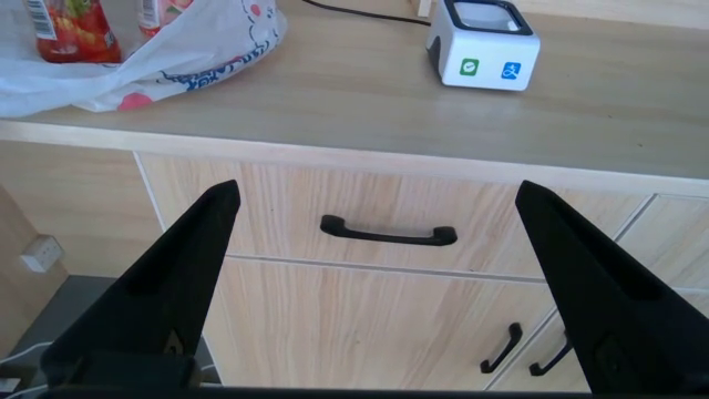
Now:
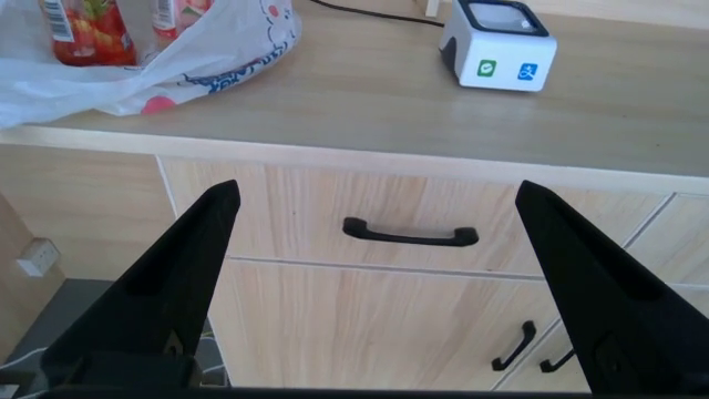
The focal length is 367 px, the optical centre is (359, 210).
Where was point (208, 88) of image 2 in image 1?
[186, 85]
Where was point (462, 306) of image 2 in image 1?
[446, 306]
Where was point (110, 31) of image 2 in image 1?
[92, 29]
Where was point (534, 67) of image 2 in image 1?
[517, 66]
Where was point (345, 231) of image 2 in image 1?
[322, 228]
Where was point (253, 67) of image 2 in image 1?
[232, 65]
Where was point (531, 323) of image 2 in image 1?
[517, 324]
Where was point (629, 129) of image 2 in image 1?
[613, 128]
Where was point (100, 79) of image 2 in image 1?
[77, 76]
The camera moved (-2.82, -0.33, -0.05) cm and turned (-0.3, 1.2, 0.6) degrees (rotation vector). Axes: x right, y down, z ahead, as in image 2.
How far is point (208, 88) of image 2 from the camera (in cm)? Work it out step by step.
Same point in image 1: (186, 85)
Lens distortion: small
With the camera's turn undone = (186, 85) rotated by (0.3, -1.2, -0.6) degrees = (175, 83)
Parallax in x = 175 - 208 = -33 px
Pixels from centre = 175 - 359 = -184 px
Depth = (focal length · move right - pixels from centre · move ahead) / parallax = (367 · (-2.82) - (-184) · (-0.05)) / (-33) = (-1034.94 - 9.2) / (-33) = -1044.14 / (-33) = 31.6 cm
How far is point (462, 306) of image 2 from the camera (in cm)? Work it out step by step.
Same point in image 1: (446, 306)
Lens distortion: small
With the camera's turn undone = (446, 306) rotated by (0.3, -1.2, -0.6) degrees = (439, 303)
Parallax in x = 439 - 462 = -23 px
Pixels from centre = 439 - 359 = 80 px
Depth = (focal length · move right - pixels from centre · move ahead) / parallax = (367 · (-2.82) - 80 · (-0.05)) / (-23) = (-1034.94 - (-4)) / (-23) = -1030.94 / (-23) = 44.8 cm
